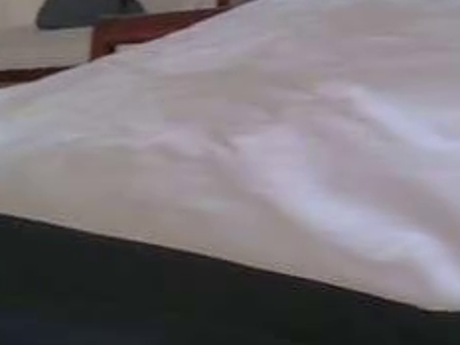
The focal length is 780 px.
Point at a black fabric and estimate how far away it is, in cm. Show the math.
Pixel: (74, 6)
Endpoints: (42, 4), (141, 4)
Span in pixels = 141 - 42 = 99 px
Physical span ~ 46.4 cm
Depth = focal length * physical span / span in pixels = 780 * 46.4 / 99 = 365.6 cm
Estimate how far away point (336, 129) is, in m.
0.47
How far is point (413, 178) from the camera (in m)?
0.39
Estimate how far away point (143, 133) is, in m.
0.49
